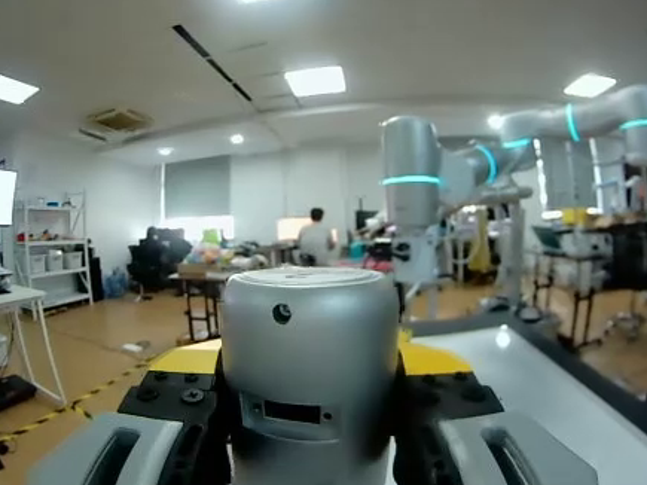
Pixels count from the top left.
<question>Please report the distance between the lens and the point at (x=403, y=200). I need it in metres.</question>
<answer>About 0.50m.</answer>
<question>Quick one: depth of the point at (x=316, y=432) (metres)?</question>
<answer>About 0.07m.</answer>
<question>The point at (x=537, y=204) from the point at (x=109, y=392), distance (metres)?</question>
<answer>About 5.90m.</answer>
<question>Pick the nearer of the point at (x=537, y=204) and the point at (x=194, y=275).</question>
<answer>The point at (x=194, y=275).</answer>
